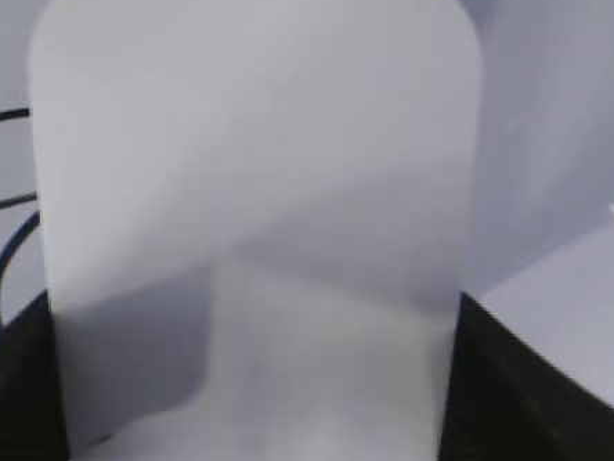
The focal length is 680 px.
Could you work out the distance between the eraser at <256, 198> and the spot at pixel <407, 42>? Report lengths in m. Best guess: 0.029 meters.
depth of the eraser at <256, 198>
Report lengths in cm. I'd say 9.4 centimeters.
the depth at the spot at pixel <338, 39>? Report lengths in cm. Depth: 8.7 centimeters.
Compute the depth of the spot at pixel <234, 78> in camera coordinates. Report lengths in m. Roughly 0.088 meters from the viewpoint.
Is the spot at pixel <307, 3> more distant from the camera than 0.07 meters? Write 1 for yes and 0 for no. 1
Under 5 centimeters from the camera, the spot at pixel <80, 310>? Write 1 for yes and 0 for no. 0
